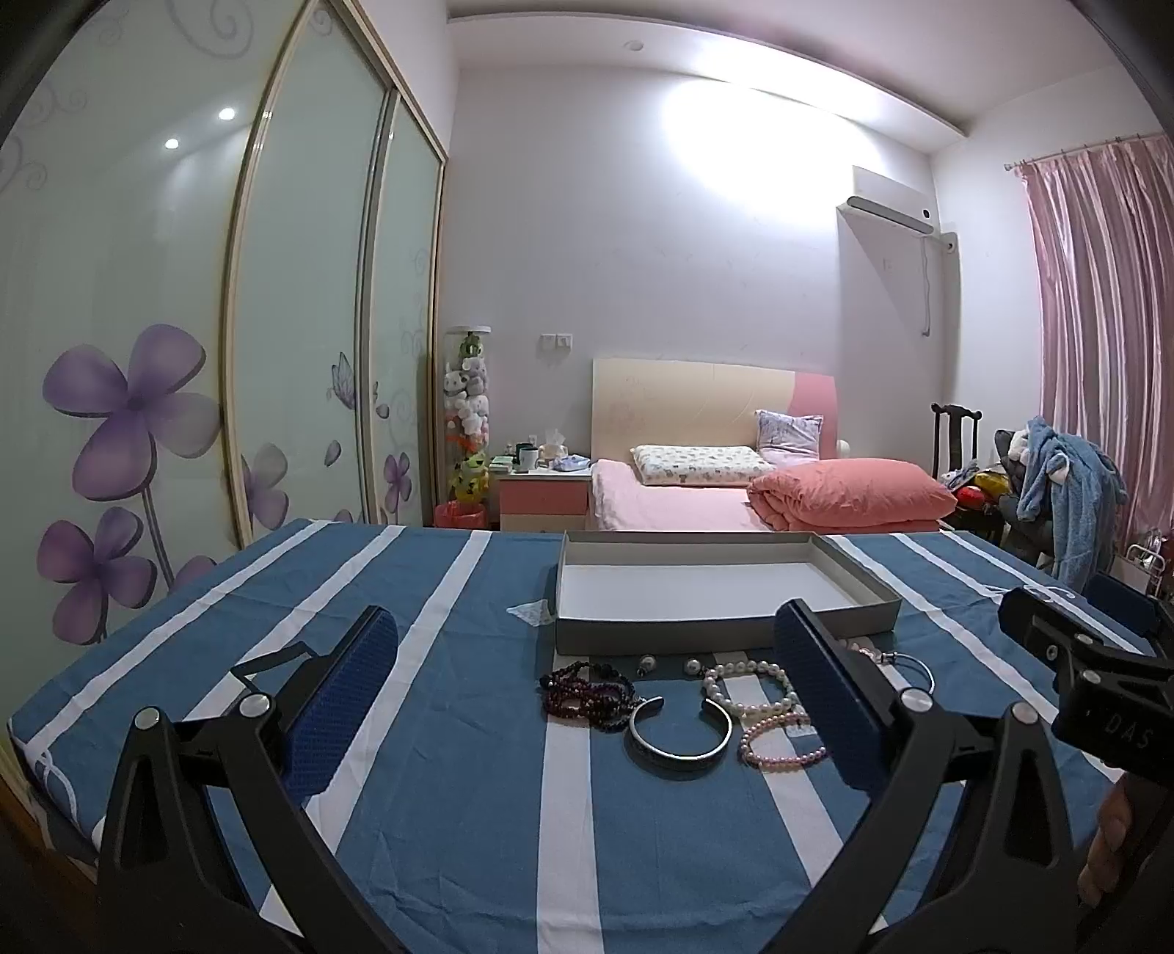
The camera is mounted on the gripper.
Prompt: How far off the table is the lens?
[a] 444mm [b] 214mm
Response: b

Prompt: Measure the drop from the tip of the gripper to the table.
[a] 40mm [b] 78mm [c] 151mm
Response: c

